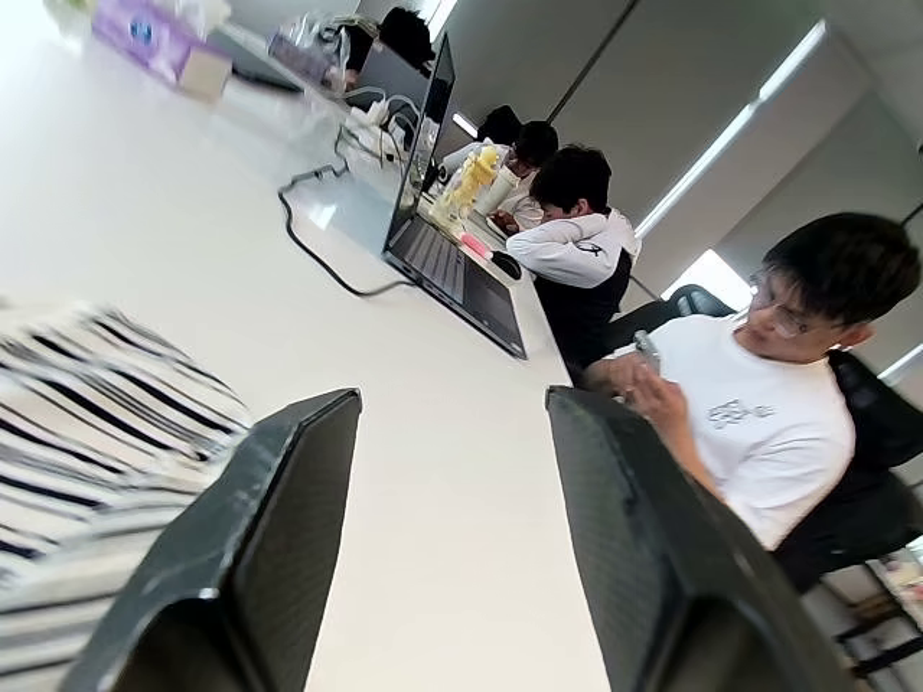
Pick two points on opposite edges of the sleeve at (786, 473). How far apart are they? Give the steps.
Real span ≈ 12.1 cm
Opposite edges: (762, 450), (817, 502)
Span in the image = √((817 - 762)² + (502 - 450)²) = 76 px
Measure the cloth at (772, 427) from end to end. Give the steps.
Real span ≈ 36.4 cm
Opposite edges: (722, 319), (811, 510)
Span in the image = √((811 - 722)² + (510 - 319)²) = 211 px
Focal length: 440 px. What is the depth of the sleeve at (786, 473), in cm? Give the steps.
Depth = focal length × real span / span in the image = 440 × 12.1 / 76 = 70.1 cm
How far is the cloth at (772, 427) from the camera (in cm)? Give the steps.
Depth = focal length × real span / span in the image = 440 × 36.4 / 211 = 75.9 cm
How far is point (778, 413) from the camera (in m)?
0.735
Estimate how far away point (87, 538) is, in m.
0.145
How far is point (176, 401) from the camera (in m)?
0.203
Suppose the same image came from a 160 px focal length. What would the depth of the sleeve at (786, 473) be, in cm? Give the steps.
Depth = focal length × real span / span in the image = 160 × 12.1 / 76 = 25.5 cm
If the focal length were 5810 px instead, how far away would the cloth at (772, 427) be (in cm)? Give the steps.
Depth = focal length × real span / span in the image = 5810 × 36.4 / 211 = 1002.3 cm
